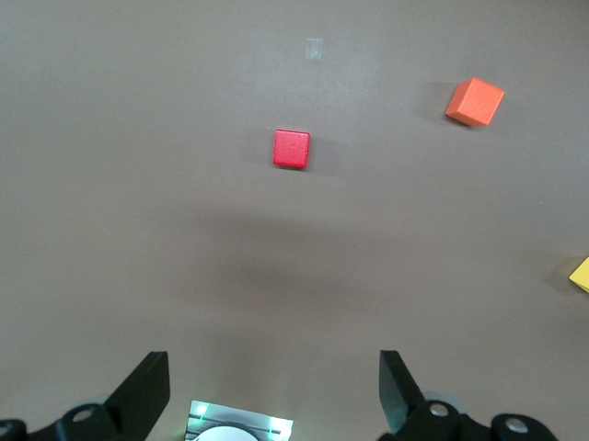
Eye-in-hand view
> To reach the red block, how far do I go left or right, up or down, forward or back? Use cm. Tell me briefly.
0.2 centimetres to the right, 14.1 centimetres up and 36.0 centimetres forward, relative to the hand.
